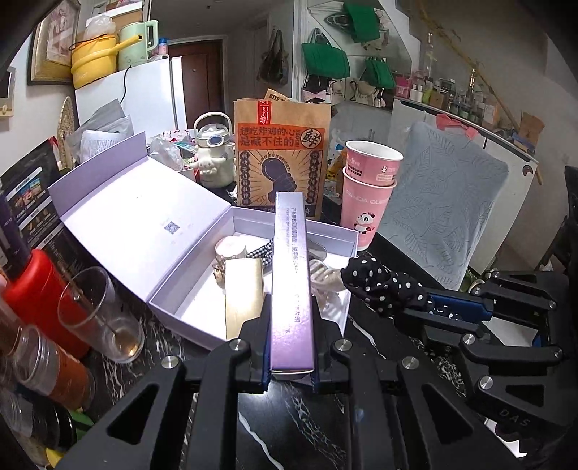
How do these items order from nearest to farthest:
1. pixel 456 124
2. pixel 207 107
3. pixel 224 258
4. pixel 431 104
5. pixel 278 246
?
pixel 278 246, pixel 224 258, pixel 456 124, pixel 431 104, pixel 207 107

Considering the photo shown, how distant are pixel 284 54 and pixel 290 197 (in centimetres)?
230.3

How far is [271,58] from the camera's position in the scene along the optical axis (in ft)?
5.345

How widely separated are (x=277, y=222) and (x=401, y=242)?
0.834 metres

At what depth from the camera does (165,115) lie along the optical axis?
2.492 feet

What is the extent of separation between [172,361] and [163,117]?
1.060 metres

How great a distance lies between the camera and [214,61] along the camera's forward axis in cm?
261.6

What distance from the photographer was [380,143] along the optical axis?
1.937m

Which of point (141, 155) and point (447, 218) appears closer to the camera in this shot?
point (141, 155)

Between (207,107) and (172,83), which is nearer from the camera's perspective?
(172,83)

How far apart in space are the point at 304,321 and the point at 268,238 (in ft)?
1.077

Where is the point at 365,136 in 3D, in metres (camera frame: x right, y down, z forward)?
(0.815, -1.137, 2.045)

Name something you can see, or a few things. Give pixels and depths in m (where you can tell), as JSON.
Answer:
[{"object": "brown paper bag", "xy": [282, 159], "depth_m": 0.347}, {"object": "long flat purple box", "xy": [291, 275], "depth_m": 0.088}, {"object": "small round tin", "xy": [231, 250], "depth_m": 0.346}, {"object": "red bottle", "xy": [40, 289]}, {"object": "gold card", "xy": [244, 300], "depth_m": 0.241}, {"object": "open lilac gift box", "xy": [188, 315], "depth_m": 0.276}]

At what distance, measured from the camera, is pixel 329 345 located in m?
0.081

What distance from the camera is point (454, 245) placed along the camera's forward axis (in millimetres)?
659

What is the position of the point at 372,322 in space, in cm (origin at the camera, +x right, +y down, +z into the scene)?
(11.7, 10.8, 27.8)

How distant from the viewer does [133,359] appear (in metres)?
0.212

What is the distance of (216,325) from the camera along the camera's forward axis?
0.879 ft
